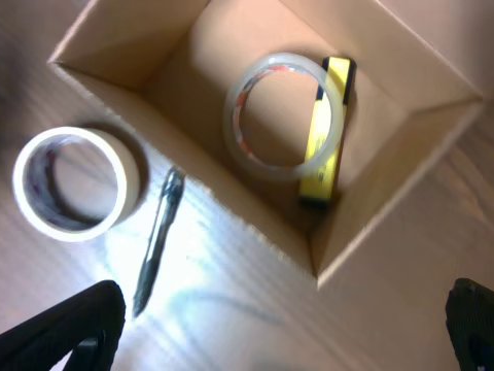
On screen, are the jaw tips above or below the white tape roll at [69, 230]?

The jaw tips appear below the white tape roll at [69, 230] in the image.

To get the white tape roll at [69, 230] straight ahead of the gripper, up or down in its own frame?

The gripper should go down.

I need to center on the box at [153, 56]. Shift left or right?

Left, judging by the image.

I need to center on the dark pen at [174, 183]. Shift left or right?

Left, judging by the image.

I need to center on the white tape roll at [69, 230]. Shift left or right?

Left, judging by the image.

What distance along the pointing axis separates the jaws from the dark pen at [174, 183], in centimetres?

18 cm more.

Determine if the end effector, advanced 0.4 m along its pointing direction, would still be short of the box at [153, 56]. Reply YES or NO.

NO

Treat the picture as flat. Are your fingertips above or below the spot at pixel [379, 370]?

The fingertips appear above the spot at pixel [379, 370] in the picture.

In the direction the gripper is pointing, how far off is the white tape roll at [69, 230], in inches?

Around 6 in to go.

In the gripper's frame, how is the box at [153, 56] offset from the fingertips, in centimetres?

The gripper should go 10 cm left, 5 cm up and 20 cm forward.

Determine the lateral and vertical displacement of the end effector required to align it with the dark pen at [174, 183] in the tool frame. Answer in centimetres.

You'd move 9 cm left and 5 cm down.

